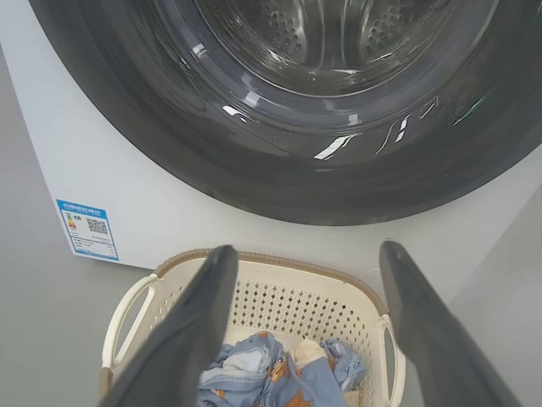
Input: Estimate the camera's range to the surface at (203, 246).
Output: 521 millimeters
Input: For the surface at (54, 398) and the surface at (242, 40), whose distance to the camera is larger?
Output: The surface at (54, 398)
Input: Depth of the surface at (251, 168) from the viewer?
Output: 381 millimeters
